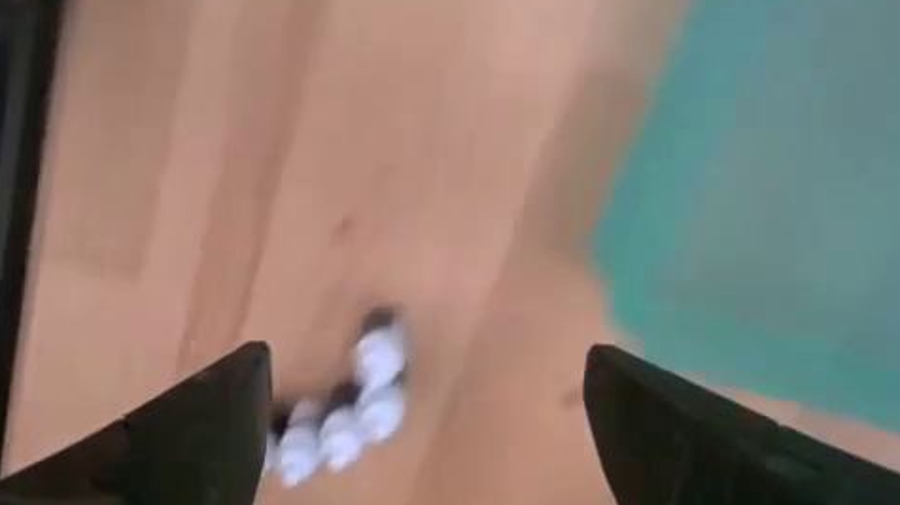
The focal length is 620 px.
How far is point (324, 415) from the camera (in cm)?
26.8
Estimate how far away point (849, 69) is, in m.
0.217
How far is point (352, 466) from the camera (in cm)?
27.7
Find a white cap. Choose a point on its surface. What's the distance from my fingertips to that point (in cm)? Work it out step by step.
Where the fingertips would meet: at (428, 393), depth ≈ 10.9 cm
White cap: at (341, 435), depth ≈ 23.3 cm
Ahead = object depth − fingertip depth = 23.3 − 10.9 = 12.4 cm
Right of the fingertips ≈ -2.1 cm
Down from the fingertips ≈ 3.7 cm
Distance = √(ahead² + right² + down²) = √(12.4² + (-2.1)² + 3.7²) = 13.1 cm
